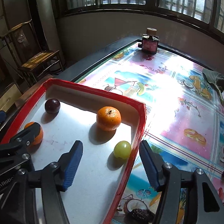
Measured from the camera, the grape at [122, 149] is 14.5 cm away.
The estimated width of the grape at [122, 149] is 2.3 cm.
